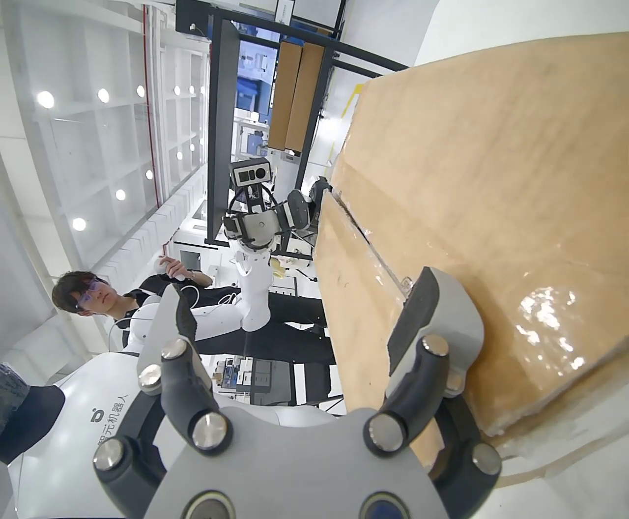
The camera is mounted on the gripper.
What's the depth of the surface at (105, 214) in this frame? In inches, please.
164.9 in
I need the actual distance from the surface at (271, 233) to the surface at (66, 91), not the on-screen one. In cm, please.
509.9 cm
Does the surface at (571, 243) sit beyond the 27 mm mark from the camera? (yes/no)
yes
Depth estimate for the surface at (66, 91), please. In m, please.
3.087 m
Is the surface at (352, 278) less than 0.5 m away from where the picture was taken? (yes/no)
yes
